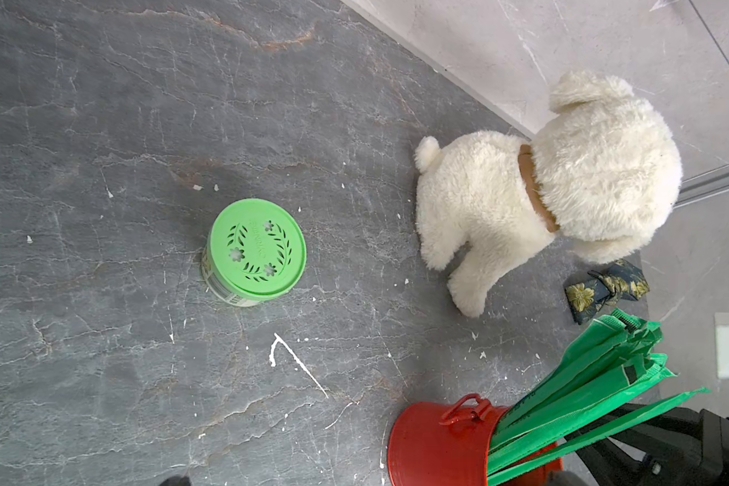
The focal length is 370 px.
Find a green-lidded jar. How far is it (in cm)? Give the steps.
Pixel: (257, 253)
Opposite edges: (208, 232), (300, 278)
Size in the image = √((300 - 208)² + (278 - 232)²) = 103 px
Physical size ≈ 6.6 cm
Depth = focal length · physical size / size in the image = 370 · 6.6 / 103 = 23.7 cm
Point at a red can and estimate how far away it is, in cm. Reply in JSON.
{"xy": [436, 466], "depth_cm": 28.5}
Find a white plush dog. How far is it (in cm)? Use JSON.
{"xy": [557, 193], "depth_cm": 32.3}
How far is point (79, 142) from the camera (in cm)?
25.1
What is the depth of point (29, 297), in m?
0.222
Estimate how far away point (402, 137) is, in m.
0.428
